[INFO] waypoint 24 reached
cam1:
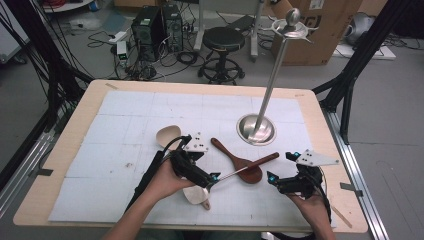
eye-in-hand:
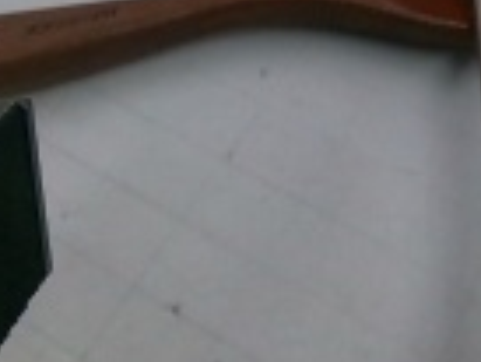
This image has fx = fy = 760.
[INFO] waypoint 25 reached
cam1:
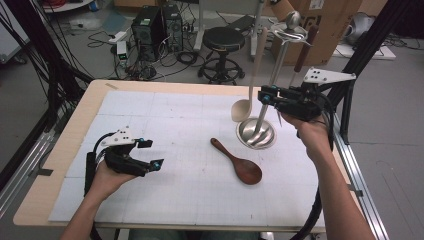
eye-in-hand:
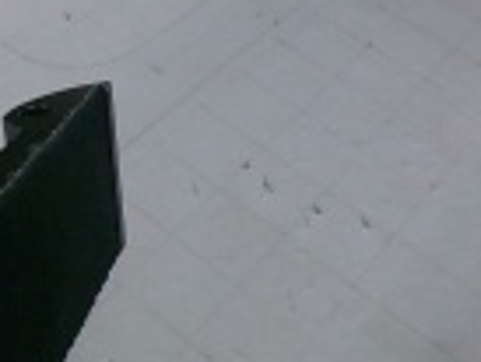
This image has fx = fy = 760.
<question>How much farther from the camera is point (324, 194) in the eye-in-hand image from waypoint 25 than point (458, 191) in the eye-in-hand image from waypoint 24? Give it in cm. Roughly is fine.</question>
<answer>3 cm.</answer>
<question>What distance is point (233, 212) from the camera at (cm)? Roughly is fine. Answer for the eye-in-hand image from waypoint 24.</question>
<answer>20 cm.</answer>
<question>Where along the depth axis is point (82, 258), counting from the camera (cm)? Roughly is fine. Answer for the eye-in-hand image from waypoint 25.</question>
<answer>9 cm.</answer>
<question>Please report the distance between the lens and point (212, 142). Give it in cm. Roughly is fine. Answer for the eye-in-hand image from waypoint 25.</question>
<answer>23 cm.</answer>
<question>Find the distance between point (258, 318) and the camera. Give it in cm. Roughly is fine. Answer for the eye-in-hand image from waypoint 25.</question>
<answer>20 cm.</answer>
